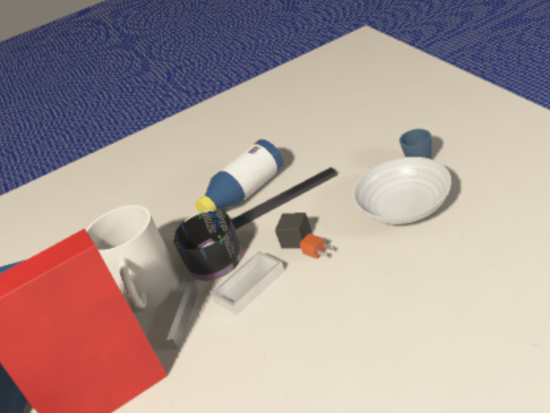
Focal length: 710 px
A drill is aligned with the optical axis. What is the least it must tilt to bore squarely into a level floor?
Roughly 55°.
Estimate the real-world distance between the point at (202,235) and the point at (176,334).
Roughly 166 millimetres.
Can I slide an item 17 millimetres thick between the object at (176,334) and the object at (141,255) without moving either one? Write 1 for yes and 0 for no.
1
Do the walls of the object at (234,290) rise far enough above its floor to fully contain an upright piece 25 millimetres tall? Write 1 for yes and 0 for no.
0
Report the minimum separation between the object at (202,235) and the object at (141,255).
Roughly 12 millimetres.
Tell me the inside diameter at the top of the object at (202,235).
Roughly 74 millimetres.
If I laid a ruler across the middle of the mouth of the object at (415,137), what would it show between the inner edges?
Roughly 39 millimetres.
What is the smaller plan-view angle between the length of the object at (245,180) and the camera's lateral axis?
Roughly 47°.
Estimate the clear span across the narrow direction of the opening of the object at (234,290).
Roughly 35 millimetres.
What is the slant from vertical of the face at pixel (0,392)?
Roughly 0°.
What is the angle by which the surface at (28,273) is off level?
Roughly 1°.
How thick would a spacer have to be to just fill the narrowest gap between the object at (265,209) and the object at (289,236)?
Roughly 62 millimetres.
